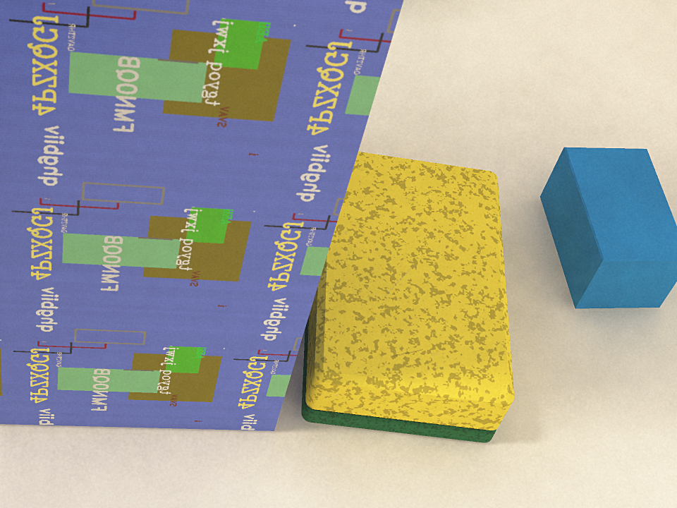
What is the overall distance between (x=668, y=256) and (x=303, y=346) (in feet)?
0.374

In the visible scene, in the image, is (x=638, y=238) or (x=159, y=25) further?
(x=638, y=238)

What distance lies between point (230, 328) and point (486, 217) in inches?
4.17

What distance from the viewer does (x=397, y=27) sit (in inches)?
18.38

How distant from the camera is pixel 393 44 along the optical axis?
461mm

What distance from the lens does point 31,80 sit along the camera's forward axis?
0.241 metres

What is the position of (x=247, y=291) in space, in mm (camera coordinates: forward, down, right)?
(300, 9, -21)

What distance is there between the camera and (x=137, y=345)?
0.314 meters

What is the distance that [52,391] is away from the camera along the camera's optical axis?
328mm

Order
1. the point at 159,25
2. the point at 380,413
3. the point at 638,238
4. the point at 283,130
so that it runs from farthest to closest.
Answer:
the point at 638,238 → the point at 380,413 → the point at 283,130 → the point at 159,25

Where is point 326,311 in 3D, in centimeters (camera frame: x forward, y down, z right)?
(35.2, 1.6, -0.3)

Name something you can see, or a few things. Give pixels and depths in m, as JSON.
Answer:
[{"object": "block", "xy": [611, 228], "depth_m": 0.390}]

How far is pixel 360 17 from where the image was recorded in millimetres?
235

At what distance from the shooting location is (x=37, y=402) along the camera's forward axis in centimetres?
33.1

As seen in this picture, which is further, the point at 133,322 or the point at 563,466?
the point at 563,466

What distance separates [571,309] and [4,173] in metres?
0.202

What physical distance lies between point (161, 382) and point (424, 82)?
0.565 ft

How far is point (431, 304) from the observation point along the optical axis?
36.1 centimetres
